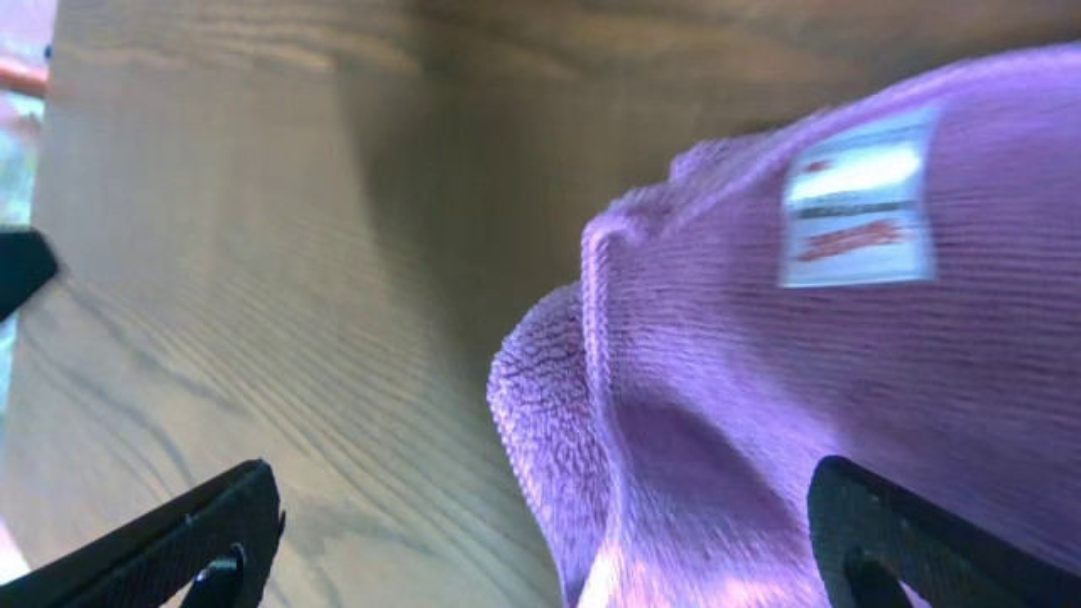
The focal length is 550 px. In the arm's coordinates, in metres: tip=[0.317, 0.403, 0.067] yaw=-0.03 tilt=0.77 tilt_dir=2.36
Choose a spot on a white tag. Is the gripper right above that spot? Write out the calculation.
White tag: pixel (853, 205)
Spot straight below the gripper: (628, 463)
Gap right in the picture ≈ 0.046 m
Gap up in the picture ≈ 0.055 m
Picture right, in the arm's axes = (cos(yaw), sin(yaw)) = (cos(-0.03), sin(-0.03)) = (1.000, -0.030)
Picture up, in the arm's axes = (-sin(yaw), cos(yaw)) = (0.030, 1.000)
Move = gap right · picture right + gap up · picture up = 0.046 · (1.000, -0.030) + 0.055 · (0.030, 1.000) = (0.048, 0.054) m
Goal = tip + move = (0.317, 0.403) + (0.048, 0.054) = (0.365, 0.457) m
Distance to move = √(0.048² + 0.054²) = 0.072 m
Lined up (within 0.02 m)? 0.072 ≥ 0.02, so no
